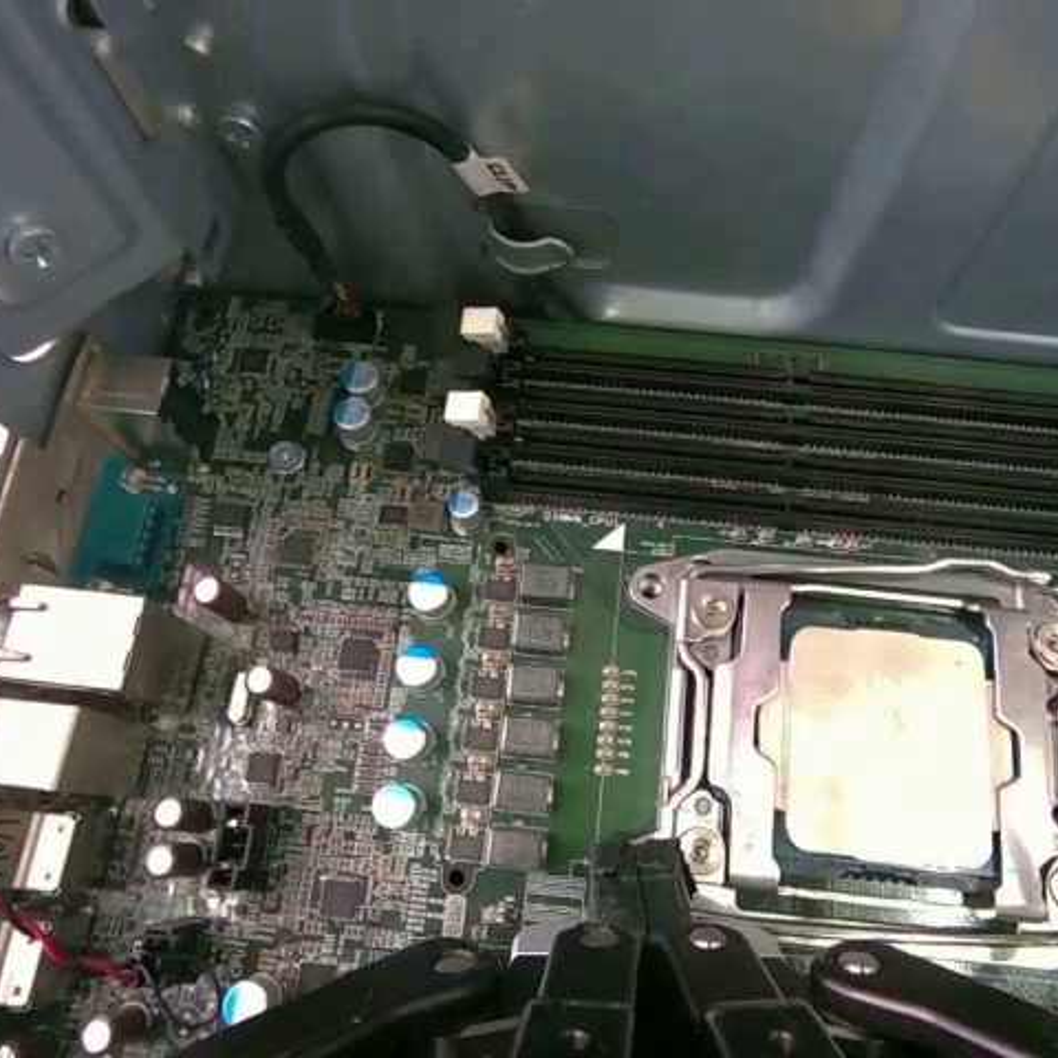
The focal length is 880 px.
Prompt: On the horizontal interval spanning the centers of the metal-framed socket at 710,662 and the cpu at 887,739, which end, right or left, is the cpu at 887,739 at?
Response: right

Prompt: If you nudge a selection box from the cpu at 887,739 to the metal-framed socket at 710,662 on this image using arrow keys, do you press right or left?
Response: left

